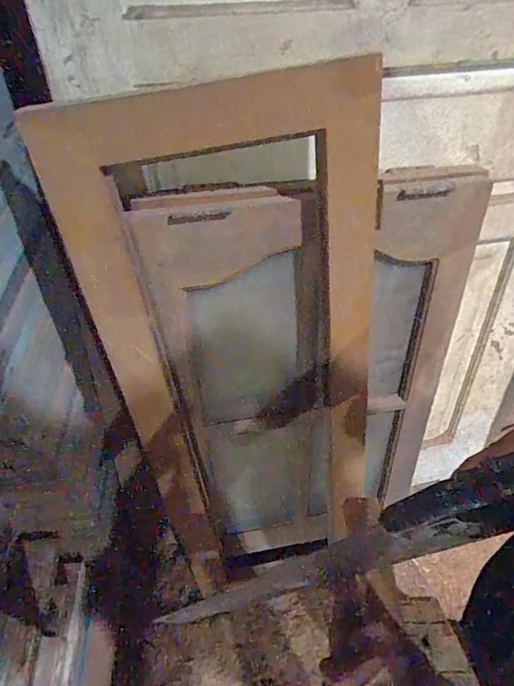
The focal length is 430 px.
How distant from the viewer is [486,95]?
0.68m

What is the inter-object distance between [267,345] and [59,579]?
678 millimetres

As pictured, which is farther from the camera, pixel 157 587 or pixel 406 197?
pixel 157 587

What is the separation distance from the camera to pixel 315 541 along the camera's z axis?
3.678 feet

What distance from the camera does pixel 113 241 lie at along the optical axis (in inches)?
22.88

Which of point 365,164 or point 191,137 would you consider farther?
point 365,164

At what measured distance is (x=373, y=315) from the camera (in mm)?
773

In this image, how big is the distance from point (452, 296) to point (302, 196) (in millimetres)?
361

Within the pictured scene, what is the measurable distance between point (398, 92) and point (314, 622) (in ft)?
3.78

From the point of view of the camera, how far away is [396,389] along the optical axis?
904 mm

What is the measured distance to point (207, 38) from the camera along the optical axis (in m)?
0.53

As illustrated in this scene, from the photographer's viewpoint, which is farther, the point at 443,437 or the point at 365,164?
the point at 443,437

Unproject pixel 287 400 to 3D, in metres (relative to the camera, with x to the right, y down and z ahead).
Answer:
(0.060, 0.112, 0.844)

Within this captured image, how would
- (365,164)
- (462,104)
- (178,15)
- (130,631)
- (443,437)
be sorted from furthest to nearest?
(443,437)
(130,631)
(462,104)
(365,164)
(178,15)

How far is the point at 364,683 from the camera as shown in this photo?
38.4cm

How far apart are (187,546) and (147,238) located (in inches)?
31.16

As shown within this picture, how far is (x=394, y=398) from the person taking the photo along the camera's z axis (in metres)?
0.92

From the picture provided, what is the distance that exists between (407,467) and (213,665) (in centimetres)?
66.5

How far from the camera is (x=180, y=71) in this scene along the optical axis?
556 millimetres

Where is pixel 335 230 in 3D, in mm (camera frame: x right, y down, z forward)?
(118, -168, 648)

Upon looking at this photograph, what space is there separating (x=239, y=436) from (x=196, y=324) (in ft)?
0.94

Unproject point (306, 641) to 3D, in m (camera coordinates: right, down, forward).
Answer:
(0.120, 0.729, 1.060)

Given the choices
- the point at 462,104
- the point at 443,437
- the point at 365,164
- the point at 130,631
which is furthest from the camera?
the point at 443,437
